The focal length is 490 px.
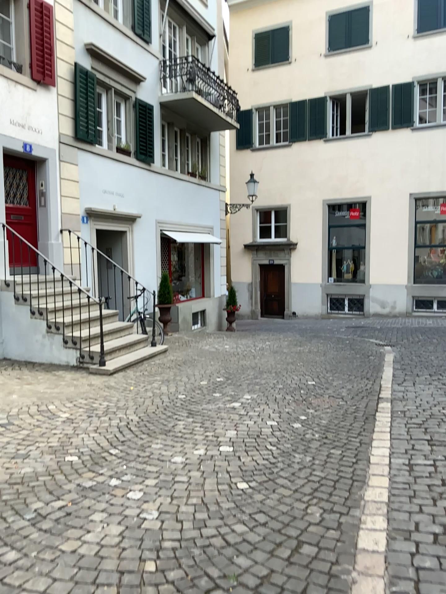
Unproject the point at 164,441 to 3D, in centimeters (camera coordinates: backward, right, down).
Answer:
(-415, -50, 123)

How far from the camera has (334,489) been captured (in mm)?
3248

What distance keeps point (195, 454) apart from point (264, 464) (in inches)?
21.8

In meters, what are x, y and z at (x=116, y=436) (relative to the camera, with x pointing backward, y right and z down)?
(-4.27, -0.93, 1.22)

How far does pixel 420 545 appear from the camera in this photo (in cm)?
254

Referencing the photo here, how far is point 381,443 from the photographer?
13.6 ft

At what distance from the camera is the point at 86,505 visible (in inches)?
117

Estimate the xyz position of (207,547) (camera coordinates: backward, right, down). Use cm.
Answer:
(-253, -9, 130)

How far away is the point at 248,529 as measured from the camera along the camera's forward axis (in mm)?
2727

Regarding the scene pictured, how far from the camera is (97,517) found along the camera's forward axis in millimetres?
2818

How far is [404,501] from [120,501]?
174 centimetres

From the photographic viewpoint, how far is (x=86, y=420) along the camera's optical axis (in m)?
4.73

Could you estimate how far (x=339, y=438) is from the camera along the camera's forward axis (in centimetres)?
425

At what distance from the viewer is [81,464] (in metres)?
3.64
